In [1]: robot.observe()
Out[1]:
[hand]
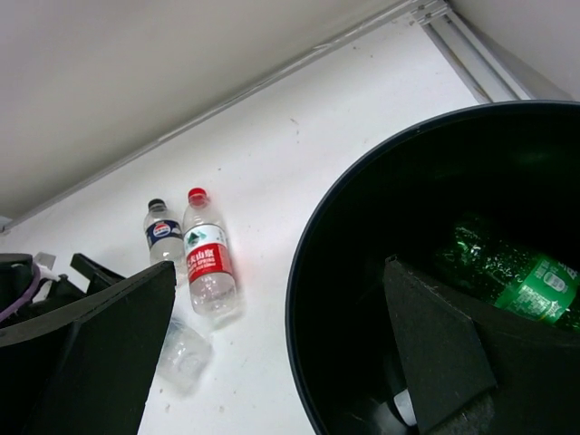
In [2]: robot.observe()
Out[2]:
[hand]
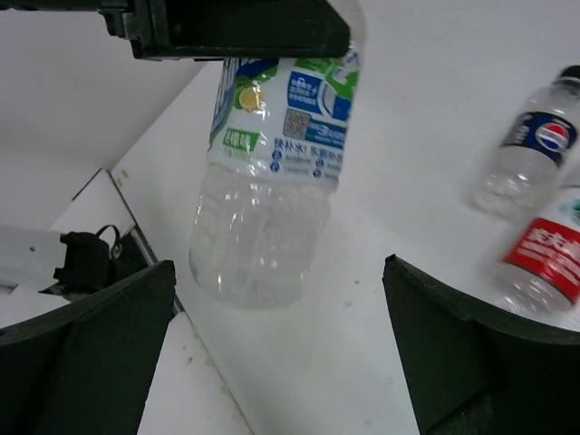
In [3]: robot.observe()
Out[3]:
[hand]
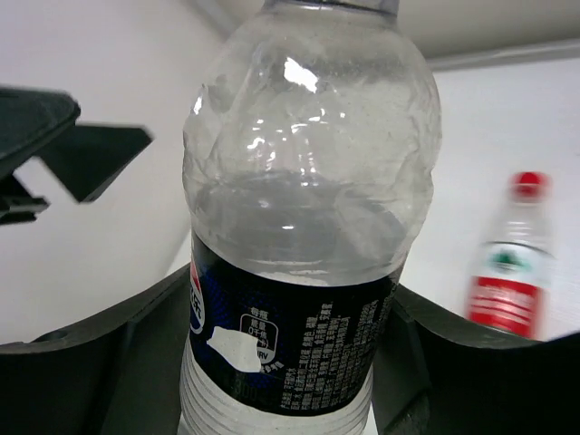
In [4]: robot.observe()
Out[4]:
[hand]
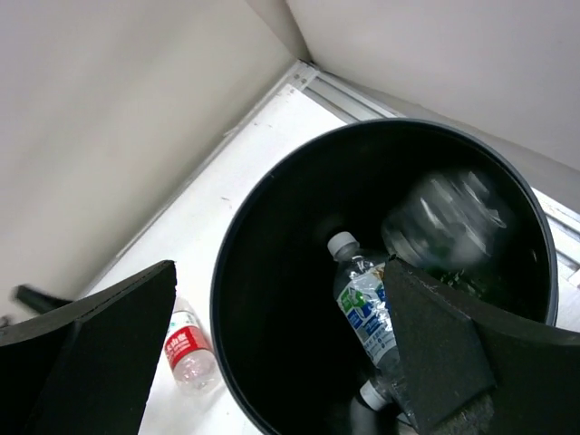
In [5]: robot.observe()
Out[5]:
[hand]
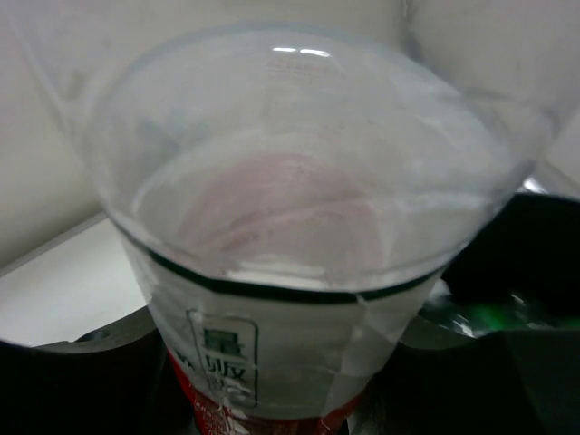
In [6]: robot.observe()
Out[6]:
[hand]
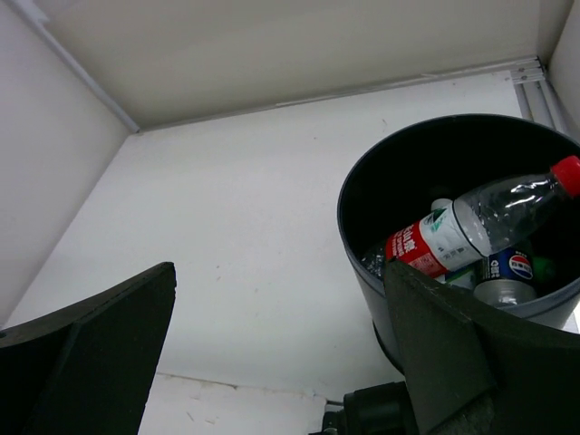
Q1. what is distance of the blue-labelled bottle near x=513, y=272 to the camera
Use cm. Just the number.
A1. 35.1

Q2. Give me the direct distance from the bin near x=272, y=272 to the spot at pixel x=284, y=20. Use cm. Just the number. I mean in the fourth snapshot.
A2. 61.4

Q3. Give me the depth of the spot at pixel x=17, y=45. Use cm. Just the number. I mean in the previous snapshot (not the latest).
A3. 53.7

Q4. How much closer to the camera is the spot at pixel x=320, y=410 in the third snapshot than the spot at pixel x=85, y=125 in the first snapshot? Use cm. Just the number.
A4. 65.9

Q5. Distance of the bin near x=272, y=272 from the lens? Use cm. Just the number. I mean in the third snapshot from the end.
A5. 32.8

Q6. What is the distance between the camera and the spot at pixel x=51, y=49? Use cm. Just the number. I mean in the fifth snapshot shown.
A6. 54.9

